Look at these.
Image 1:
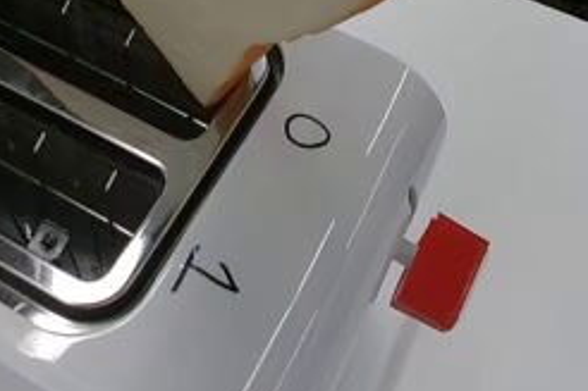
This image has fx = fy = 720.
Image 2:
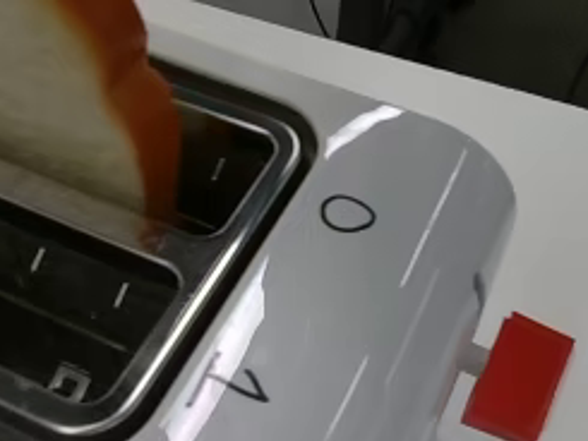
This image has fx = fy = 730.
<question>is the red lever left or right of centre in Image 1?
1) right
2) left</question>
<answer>1</answer>
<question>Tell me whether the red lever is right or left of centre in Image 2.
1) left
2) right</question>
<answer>2</answer>
